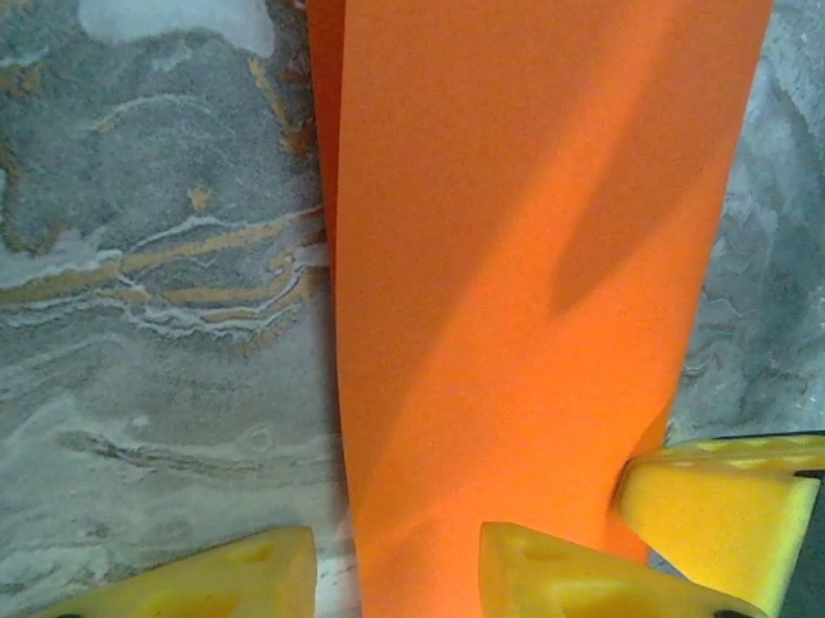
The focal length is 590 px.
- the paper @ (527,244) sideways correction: Right by 2.3 centimetres
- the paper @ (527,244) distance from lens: 10.1 centimetres
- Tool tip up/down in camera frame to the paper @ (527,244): Up
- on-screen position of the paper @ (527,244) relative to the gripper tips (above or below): Above
